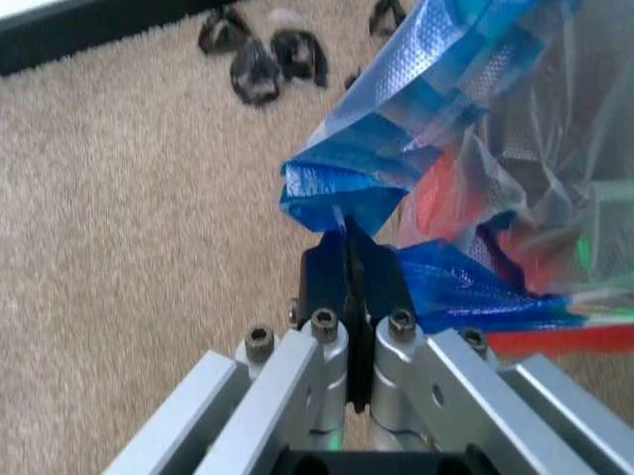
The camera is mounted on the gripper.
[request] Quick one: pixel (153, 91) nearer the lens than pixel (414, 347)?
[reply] no
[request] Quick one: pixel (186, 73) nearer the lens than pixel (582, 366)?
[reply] no
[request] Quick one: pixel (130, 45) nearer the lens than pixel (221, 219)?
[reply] no
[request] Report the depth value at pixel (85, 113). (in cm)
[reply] 37.6 cm
